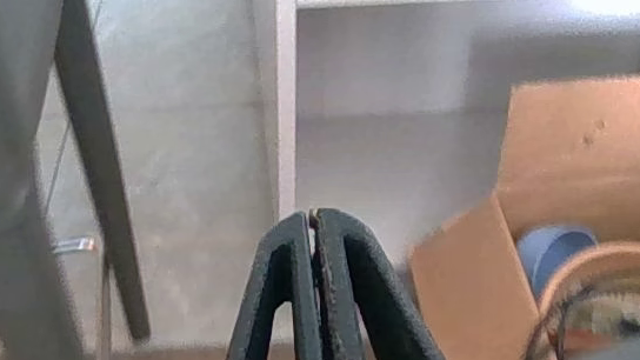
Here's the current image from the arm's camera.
| the surface at (410, 157) depth (from camera) | 1.09 meters |
| depth of the surface at (244, 165) | 1.27 meters |
| distance from camera to the surface at (508, 134) | 0.83 meters |
| range to the surface at (555, 211) | 0.89 meters |
| measured depth of the surface at (157, 85) | 1.49 meters |
| true distance the surface at (80, 181) to the surface at (508, 134) | 0.72 meters |
